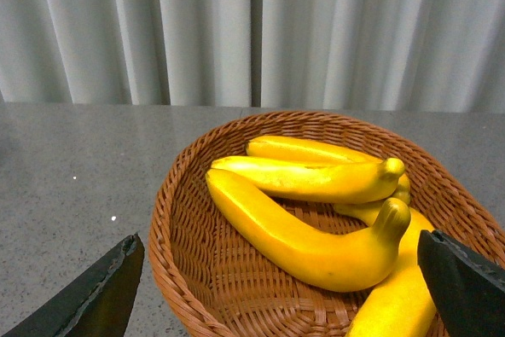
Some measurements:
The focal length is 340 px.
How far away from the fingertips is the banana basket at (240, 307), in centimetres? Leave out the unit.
17.7
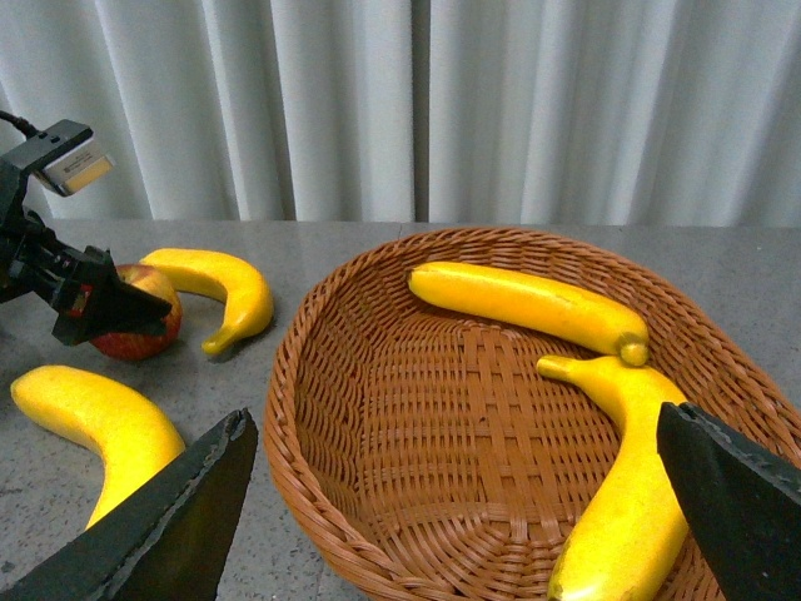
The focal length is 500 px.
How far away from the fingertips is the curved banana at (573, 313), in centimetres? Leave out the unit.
27.5
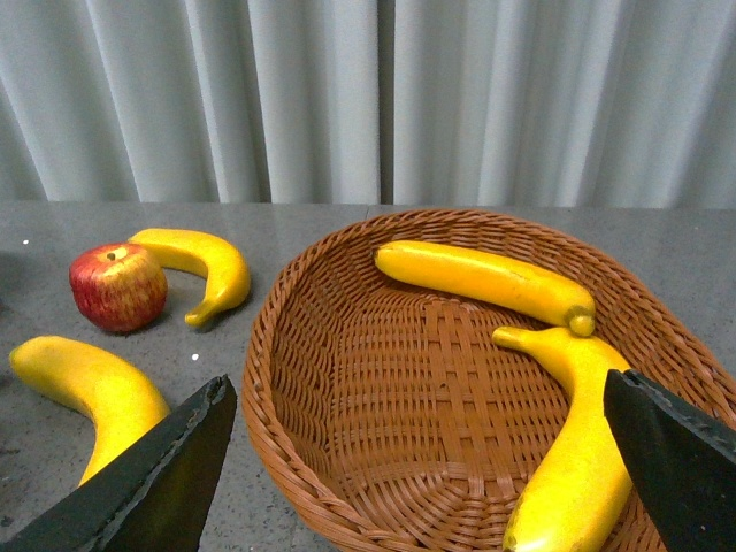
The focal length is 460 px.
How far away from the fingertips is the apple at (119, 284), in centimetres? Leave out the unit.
33.2
